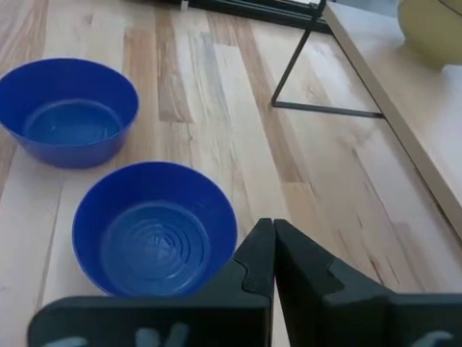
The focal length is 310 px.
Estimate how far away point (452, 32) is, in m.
0.256
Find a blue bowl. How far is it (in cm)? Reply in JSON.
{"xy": [64, 101], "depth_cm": 32.8}
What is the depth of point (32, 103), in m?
0.309
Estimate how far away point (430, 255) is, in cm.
35.3
